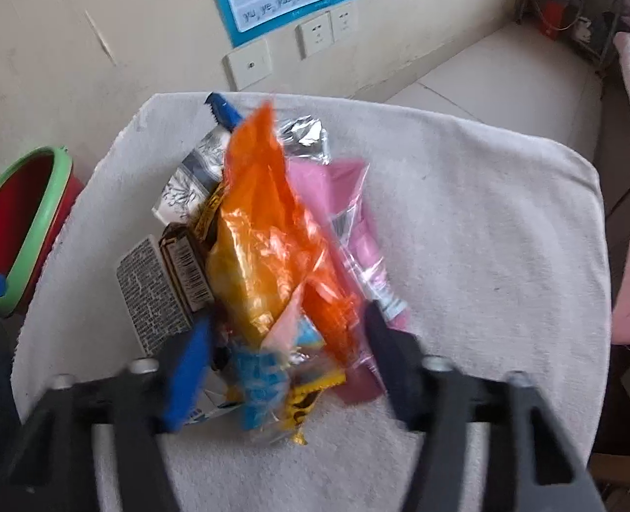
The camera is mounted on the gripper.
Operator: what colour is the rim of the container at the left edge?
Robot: green
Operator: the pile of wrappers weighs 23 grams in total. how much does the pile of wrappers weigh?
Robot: 23 grams
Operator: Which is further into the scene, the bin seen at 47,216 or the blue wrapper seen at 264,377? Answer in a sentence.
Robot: Of the bin seen at 47,216 and the blue wrapper seen at 264,377, the camera is farther from the bin.
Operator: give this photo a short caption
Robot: gripper reaching over crumpled wrappers
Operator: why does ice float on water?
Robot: ice is less dense than liquid water because water expands as it freezes.
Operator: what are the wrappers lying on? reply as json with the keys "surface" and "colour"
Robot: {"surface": "cloth", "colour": "light grey"}
